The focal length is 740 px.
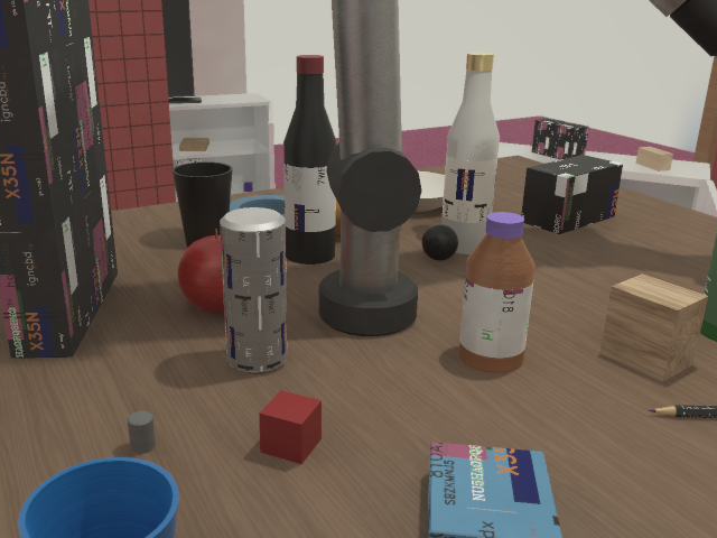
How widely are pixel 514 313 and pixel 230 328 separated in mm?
237

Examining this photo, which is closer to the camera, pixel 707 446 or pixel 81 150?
pixel 707 446

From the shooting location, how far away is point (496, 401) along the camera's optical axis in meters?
0.597

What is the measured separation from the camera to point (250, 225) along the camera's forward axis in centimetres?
57.4

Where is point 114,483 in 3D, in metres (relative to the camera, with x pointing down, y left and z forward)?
(0.116, 0.131, 0.393)

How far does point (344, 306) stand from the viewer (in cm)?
68.5

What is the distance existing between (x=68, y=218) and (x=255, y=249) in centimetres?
18.4

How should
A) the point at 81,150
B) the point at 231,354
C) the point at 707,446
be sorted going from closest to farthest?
the point at 707,446 < the point at 231,354 < the point at 81,150

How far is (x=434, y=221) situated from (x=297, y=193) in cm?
25.4

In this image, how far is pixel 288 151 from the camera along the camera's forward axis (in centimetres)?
81.9

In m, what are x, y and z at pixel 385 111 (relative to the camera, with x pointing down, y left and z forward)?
(-0.135, -0.023, 0.635)

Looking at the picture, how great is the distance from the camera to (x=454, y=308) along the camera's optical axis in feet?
2.484

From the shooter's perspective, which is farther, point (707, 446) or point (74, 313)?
point (74, 313)

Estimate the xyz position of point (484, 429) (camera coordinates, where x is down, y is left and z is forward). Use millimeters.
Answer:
(121, -95, 561)

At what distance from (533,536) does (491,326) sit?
228mm

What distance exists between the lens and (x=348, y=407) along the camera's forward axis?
58.3 centimetres

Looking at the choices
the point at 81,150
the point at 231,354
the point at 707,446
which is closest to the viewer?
the point at 707,446

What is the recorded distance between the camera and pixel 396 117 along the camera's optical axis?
25.37 inches

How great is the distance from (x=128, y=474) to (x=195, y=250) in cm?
33.9

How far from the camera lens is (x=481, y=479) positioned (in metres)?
0.465

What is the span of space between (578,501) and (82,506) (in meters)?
0.309

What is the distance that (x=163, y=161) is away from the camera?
2.030 meters
